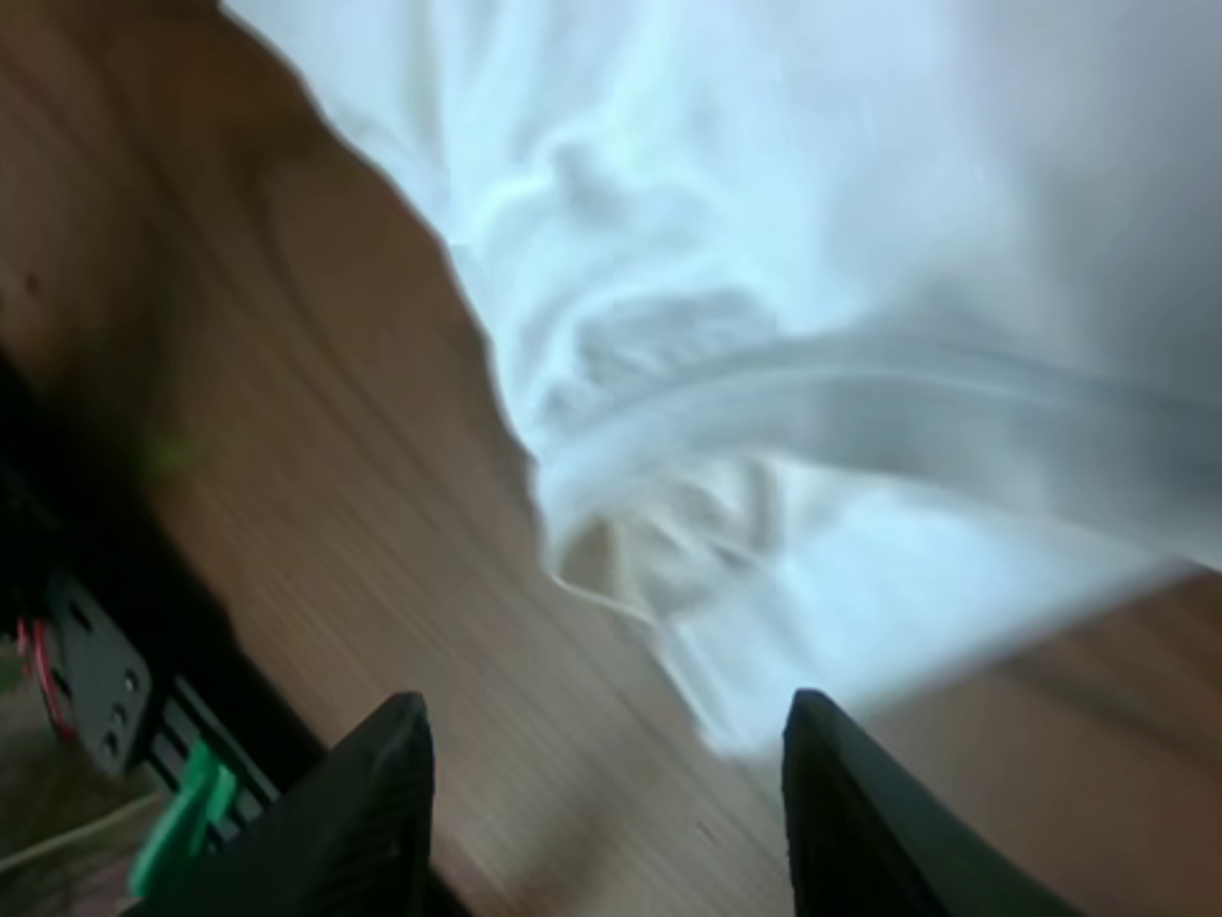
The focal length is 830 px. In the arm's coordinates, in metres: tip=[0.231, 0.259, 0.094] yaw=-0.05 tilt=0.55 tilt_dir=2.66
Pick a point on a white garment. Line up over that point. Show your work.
White garment: pixel (821, 306)
Spot straight below the gripper: (828, 534)
Offset right in the image ≈ -0.004 m
Offset up in the image ≈ 0.049 m
Image right, in the arm's axes = (cos(yaw), sin(yaw)) = (cos(-0.05), sin(-0.05)) = (0.999, -0.050)
Image up, in the arm's axes = (-sin(yaw), cos(yaw)) = (0.050, 0.999)
Move = offset right × image right + offset up × image up = -0.004 × (0.999, -0.050) + 0.049 × (0.050, 0.999) = (-0.002, 0.049) m
New position = tip + move = (0.231, 0.259) + (-0.002, 0.049) = (0.229, 0.308) m
Length of the move = √((-0.002)² + 0.049²) = 0.049 m
Lined up already (within 0.02 m)? 0.049 ≥ 0.02, so no
